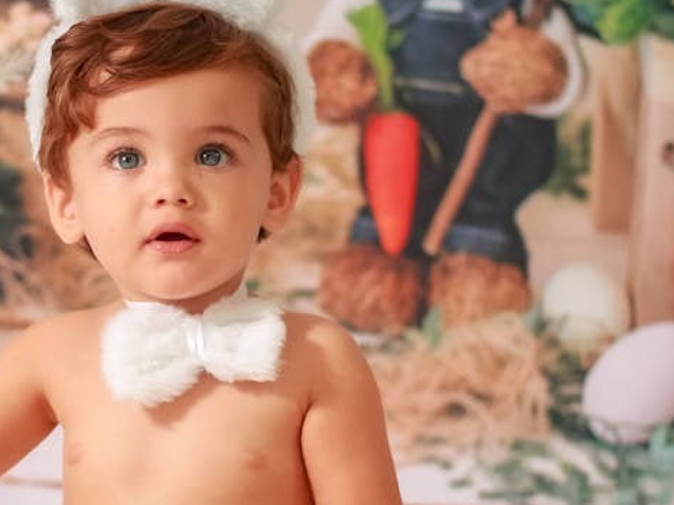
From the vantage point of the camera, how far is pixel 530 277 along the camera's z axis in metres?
2.51

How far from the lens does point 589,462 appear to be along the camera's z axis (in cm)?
241

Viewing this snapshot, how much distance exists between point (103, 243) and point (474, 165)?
1035 millimetres

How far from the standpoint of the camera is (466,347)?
8.11 feet

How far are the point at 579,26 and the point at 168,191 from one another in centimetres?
110

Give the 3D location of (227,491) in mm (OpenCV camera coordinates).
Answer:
(-86, 188, 1512)

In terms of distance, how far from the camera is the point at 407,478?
7.85 feet

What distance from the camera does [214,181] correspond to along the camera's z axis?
4.93 ft

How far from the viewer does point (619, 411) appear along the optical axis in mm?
2414

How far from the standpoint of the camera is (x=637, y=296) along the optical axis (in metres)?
2.51

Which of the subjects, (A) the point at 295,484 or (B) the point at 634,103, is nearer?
(A) the point at 295,484

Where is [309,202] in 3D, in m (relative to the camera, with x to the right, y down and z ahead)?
(-0.04, -0.06, 2.50)

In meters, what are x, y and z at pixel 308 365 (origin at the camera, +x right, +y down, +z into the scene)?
(-0.02, 0.09, 1.55)

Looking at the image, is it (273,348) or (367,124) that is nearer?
(273,348)

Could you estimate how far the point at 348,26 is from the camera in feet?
8.11

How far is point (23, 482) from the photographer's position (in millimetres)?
2357

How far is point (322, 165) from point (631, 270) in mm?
416

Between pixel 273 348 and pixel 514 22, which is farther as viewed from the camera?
pixel 514 22

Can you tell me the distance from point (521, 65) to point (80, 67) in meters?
1.04

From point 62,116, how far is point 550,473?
1.05 metres

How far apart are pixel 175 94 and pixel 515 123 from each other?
105 centimetres
